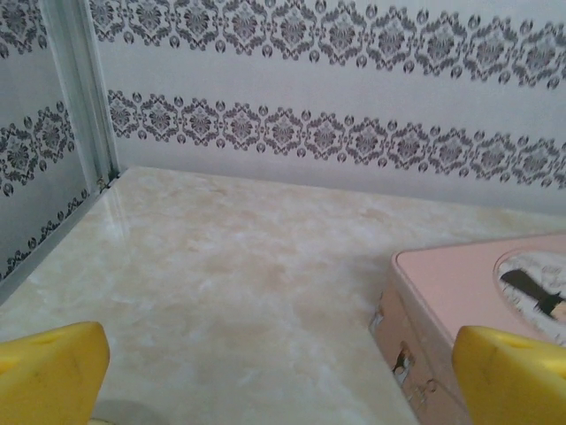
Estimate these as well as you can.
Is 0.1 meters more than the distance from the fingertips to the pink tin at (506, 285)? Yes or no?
No
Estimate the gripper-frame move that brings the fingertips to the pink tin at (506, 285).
0.170 meters to the right, 0.088 meters down, 0.141 meters forward
